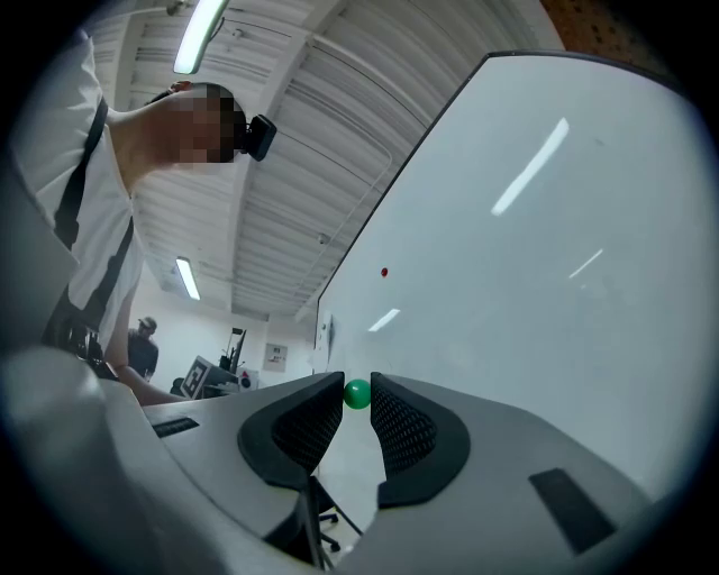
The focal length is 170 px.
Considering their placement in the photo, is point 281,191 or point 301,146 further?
point 281,191

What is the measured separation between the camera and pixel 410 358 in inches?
10.91

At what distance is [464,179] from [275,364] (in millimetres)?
4285

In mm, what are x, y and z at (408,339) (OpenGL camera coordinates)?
(88, -96, -294)

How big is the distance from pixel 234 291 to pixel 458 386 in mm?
4059

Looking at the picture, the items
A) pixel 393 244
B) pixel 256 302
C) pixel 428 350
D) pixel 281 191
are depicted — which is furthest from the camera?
pixel 256 302

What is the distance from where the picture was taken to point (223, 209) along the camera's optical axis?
165.4 cm

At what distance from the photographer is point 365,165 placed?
1.47m

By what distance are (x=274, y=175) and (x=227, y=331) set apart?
348.7 centimetres

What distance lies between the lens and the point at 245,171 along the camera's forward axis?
1.26 meters

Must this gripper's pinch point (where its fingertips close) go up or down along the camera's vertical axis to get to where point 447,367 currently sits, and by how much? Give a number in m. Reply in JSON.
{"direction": "down", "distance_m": 0.061}

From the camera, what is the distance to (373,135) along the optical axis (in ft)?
4.02

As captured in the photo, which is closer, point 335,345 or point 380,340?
point 380,340

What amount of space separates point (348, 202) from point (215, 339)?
387.8 centimetres

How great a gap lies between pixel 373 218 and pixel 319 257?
83.32 inches

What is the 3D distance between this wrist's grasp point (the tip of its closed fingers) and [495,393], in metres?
0.18

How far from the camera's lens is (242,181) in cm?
133.0

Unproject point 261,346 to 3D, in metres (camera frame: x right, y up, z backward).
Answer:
(-2.296, -1.377, -3.462)

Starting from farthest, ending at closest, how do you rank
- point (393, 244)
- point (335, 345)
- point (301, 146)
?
point (301, 146), point (335, 345), point (393, 244)

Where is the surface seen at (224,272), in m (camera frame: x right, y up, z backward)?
(-2.467, 0.268, -2.564)

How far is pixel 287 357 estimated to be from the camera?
11.952 ft

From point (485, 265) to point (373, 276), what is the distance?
29.9cm

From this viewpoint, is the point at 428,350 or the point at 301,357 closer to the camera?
the point at 428,350

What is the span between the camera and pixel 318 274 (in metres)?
2.90

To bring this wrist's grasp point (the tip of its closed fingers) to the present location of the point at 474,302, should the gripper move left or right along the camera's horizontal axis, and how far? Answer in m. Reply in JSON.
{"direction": "right", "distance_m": 0.158}

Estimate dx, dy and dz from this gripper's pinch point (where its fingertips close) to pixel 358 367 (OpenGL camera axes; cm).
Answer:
(0.3, -16.2, -31.6)

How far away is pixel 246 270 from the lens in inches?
103.80
